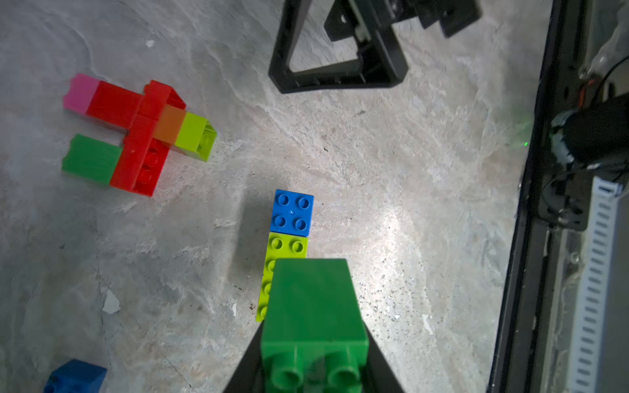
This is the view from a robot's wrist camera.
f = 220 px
<question>If this photo were flipped horizontally, which side would the lime brick at x=197, y=133 be on, left or right?</question>
<answer>Right.</answer>
<question>Counting sideways only, which of the green brick at x=315, y=341 or the lime brick at x=197, y=133 sits farther from the right side of the frame?</question>
<answer>The lime brick.</answer>
<question>If the gripper traveled in a straight line from the camera to each object, which trip would be shorter, the green brick at x=315, y=341 or the blue brick at x=291, y=218?</question>
<answer>The green brick.</answer>
